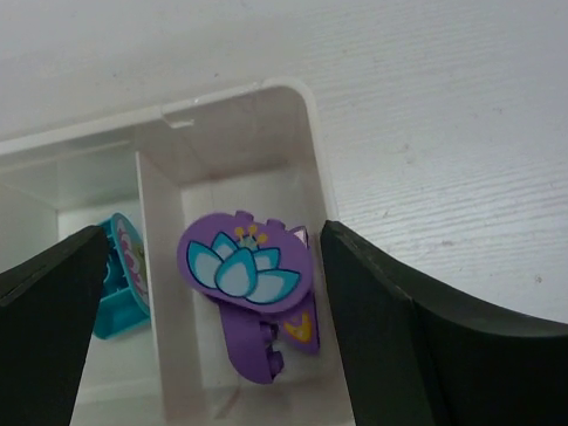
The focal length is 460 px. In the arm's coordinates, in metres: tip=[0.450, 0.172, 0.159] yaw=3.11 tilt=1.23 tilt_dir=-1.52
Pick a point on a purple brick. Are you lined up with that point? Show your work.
Purple brick: at (245, 282)
Going straight down, the gripper lands at: (251, 263)
Error right in the picture ≈ -0.003 m
Error up in the picture ≈ -0.008 m
Picture right, in the arm's axes = (cos(yaw), sin(yaw)) = (cos(3.11), sin(3.11)) = (-1.000, 0.032)
Picture up, in the arm's axes = (-sin(yaw), cos(yaw)) = (-0.032, -1.000)
Move = error right · picture right + error up · picture up = -0.003 · (-1.000, 0.032) + (-0.008) · (-0.032, -1.000) = (0.003, 0.008) m
New position = tip + move = (0.450, 0.172) + (0.003, 0.008) = (0.453, 0.180) m
Length of the move = √(0.003² + 0.008²) = 0.009 m
Lined up (within 0.02 m)? 0.009 < 0.02, so yes
